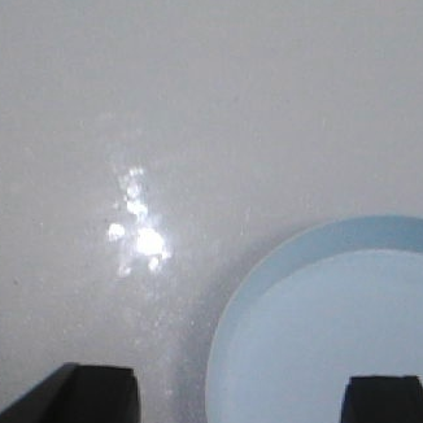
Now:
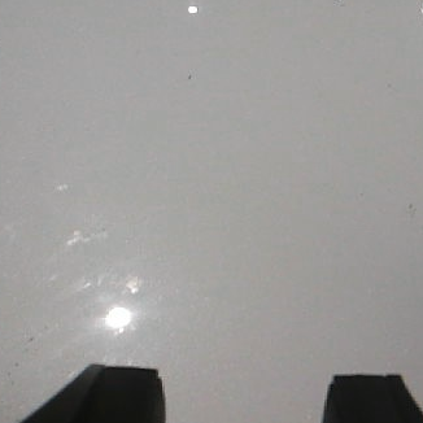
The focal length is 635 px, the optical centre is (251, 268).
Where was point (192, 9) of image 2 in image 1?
out of view
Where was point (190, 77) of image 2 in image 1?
out of view
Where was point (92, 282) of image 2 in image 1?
[214, 149]
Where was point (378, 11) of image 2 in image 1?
out of view
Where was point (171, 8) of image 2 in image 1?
out of view
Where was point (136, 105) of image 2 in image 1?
out of view
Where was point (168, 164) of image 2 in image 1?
[328, 42]
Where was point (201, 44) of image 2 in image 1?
out of view
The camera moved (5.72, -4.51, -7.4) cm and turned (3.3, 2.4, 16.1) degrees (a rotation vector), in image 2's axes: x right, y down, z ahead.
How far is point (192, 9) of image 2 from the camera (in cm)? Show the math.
Match in image 1: out of view, so can't triangulate
Depth ≈ 57.9 cm
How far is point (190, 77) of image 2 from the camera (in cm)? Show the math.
Match in image 1: out of view, so can't triangulate
Depth ≈ 53.5 cm
